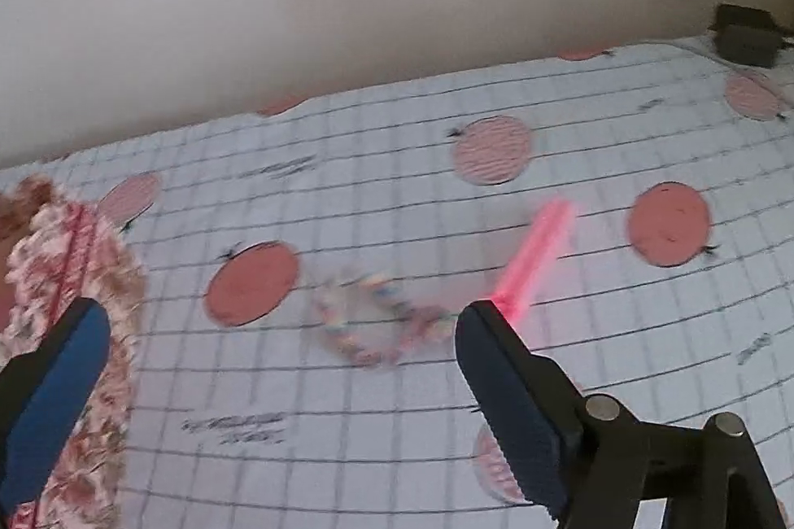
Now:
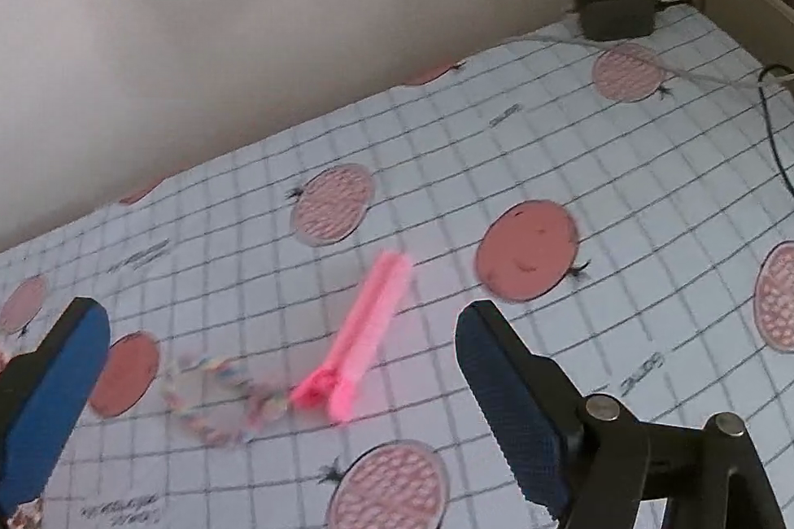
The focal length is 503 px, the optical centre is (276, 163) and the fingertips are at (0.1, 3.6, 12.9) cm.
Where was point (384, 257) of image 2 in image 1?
[551, 204]
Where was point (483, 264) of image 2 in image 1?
[633, 227]
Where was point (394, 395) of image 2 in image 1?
[551, 333]
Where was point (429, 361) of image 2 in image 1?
[584, 306]
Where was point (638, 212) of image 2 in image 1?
[757, 213]
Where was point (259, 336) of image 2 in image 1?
[417, 260]
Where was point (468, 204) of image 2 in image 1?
[620, 173]
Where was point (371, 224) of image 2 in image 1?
[531, 174]
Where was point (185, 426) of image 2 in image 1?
[329, 342]
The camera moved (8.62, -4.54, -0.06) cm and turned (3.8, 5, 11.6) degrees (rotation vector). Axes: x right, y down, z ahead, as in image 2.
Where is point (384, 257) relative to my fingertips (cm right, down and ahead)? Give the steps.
In image 1: (551, 204)
Lens distortion: too large to triangulate
Depth ≈ 29.0 cm
Right of the camera ≈ 6.4 cm
Down from the camera ≈ 5.5 cm
Offset = (right, down, depth) − fingertips = (6.4, 5.5, 29.0) − (0.1, 3.6, 12.9) = (6.3, 1.9, 16.1) cm
Between the fingers? no
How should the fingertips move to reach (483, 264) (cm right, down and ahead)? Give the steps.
In image 1: (633, 227)
Lens distortion: too large to triangulate
Depth ≈ 27.9 cm
Right of the camera ≈ 12.4 cm
Down from the camera ≈ 6.0 cm
Offset = (right, down, depth) − fingertips = (12.4, 6.0, 27.9) − (0.1, 3.6, 12.9) = (12.3, 2.4, 15.0) cm
Between the fingers? no
